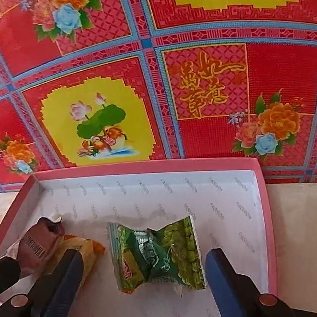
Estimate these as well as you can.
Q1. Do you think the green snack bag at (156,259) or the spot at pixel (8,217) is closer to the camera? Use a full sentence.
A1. Of the green snack bag at (156,259) and the spot at pixel (8,217), the one in front from the camera's view is the green snack bag at (156,259).

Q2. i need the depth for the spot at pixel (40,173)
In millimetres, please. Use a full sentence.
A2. The distance between the lens and the spot at pixel (40,173) is 290 millimetres.

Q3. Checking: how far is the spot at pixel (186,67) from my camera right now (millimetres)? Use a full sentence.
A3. The z-distance from the camera to the spot at pixel (186,67) is 183 millimetres.

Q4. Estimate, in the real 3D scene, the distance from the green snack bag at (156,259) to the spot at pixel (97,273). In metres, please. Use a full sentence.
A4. Measured point to point, the green snack bag at (156,259) and the spot at pixel (97,273) are 0.085 metres apart.

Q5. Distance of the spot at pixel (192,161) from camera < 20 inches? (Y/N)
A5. Y

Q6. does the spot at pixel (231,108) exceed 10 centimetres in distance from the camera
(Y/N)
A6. Y

